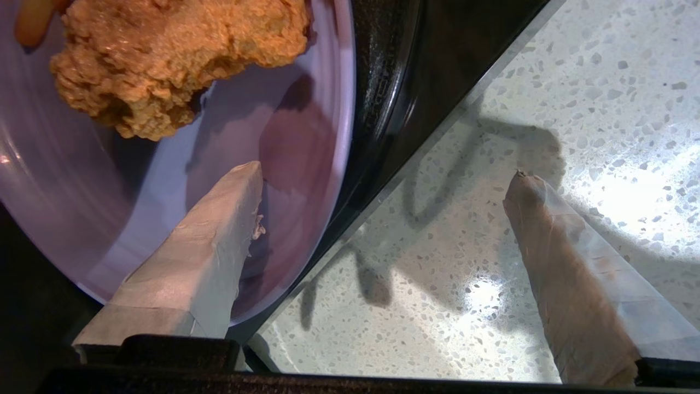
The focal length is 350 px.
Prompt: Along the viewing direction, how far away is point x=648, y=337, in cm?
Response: 7.1 cm

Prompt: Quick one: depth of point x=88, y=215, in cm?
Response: 18.3 cm

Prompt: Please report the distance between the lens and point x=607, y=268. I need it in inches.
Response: 3.4 in

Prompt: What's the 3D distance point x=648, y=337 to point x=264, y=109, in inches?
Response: 5.5 in

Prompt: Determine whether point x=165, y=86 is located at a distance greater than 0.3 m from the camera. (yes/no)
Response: no

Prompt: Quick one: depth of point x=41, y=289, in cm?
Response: 22.4 cm

